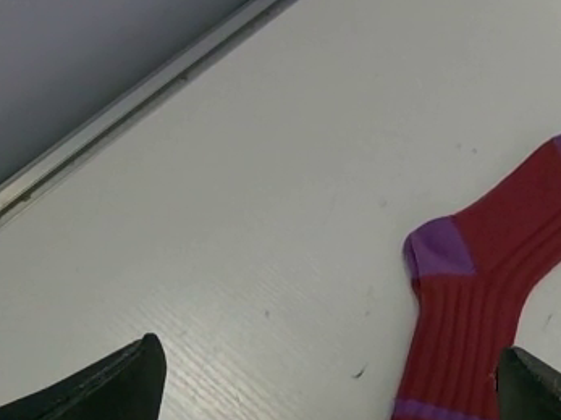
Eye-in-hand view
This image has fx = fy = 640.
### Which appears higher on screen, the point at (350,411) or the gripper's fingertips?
The gripper's fingertips.

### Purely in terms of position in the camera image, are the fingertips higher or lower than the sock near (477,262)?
Lower.

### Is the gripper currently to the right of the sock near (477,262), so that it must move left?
No.

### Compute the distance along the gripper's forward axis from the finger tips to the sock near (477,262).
21.0 centimeters.

